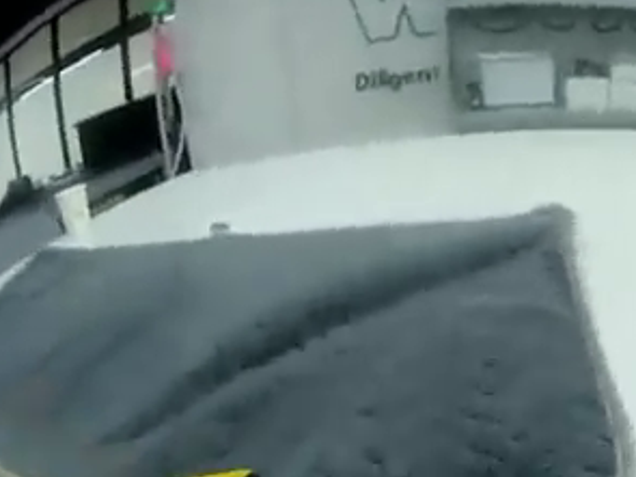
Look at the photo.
**Question:** Would the point at (466, 106) be more than 100 cm from the camera in this shot?
**Answer:** yes

**Question:** I'd like the distance from the camera to the point at (449, 404). Round it. Tell me briefly.
**Answer:** The point at (449, 404) lies at roughly 18 cm from the camera.

**Question:** From where this photo was taken, how far away is the point at (238, 292)? Round it. Tell me briefly.
**Answer:** The depth of the point at (238, 292) is 32 cm.

